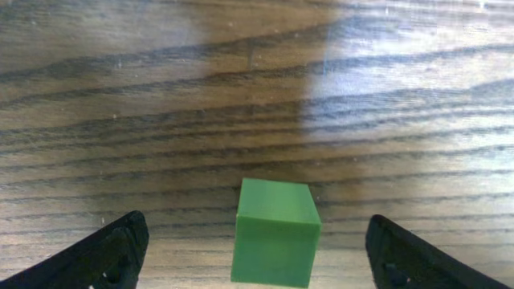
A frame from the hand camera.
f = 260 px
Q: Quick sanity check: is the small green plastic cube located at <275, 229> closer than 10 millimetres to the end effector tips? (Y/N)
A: N
